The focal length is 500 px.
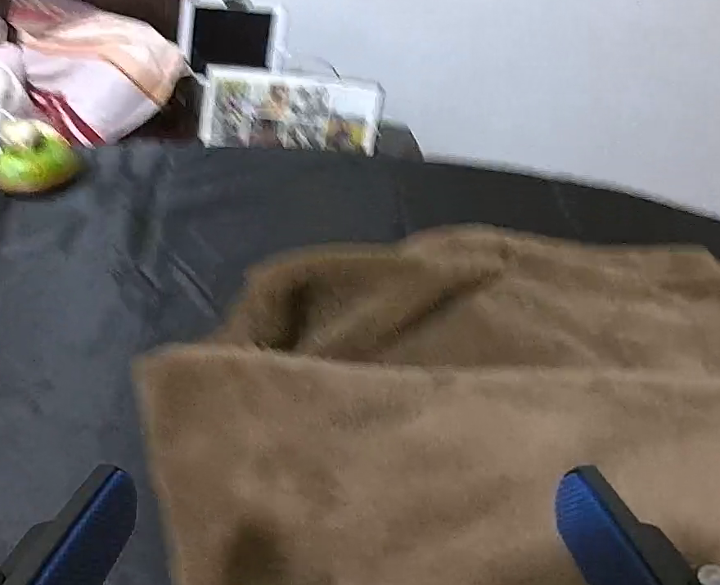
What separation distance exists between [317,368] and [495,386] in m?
0.066

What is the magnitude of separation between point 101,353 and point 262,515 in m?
0.131

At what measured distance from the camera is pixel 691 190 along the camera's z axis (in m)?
0.874

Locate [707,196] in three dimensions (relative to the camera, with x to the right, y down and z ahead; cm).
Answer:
(73.6, -21.4, 86.9)

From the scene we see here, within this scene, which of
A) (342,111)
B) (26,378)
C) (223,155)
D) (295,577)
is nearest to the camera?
(295,577)

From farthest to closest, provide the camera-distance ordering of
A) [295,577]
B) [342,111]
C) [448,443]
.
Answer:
[342,111] > [448,443] > [295,577]

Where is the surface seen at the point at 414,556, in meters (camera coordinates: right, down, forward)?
(0.017, 0.078, 0.134)

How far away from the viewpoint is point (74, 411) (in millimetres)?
195

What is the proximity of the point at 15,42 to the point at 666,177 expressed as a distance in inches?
63.24

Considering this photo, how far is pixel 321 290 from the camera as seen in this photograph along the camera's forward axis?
226 millimetres

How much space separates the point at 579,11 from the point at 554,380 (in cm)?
86.6

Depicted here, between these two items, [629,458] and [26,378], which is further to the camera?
[26,378]

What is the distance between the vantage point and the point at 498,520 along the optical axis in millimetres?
140

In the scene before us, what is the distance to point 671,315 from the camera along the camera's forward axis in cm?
27.7

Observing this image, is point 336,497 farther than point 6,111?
No

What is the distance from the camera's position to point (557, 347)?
24.0 cm

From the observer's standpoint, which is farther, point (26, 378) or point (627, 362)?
point (627, 362)

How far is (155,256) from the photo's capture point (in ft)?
0.936

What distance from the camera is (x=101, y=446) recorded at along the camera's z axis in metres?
0.185

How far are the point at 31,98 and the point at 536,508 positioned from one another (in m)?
1.309

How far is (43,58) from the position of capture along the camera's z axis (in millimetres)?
922

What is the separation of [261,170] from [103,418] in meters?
0.238

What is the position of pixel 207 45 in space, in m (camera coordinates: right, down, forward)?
(-0.280, -0.466, 0.830)
